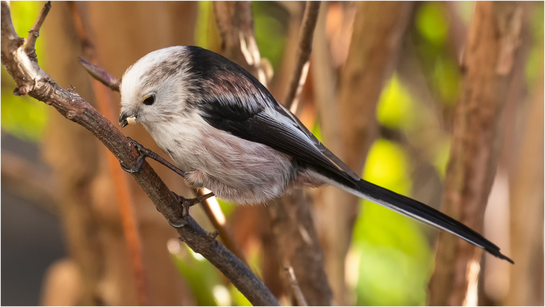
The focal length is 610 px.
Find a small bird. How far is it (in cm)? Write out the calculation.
Pixel: (245, 136)
Opposite edges: (122, 78), (511, 261)
Size in pixels = √((511 − 122)² + (261 − 78)²) = 430 px
Physical size ≈ 13.5 cm
Distance from the camera = focal length × physical size / size in pixels = 610 × 13.5 / 430 = 19.2 cm
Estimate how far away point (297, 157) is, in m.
0.198
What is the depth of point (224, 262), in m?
0.187
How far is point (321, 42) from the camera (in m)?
0.249
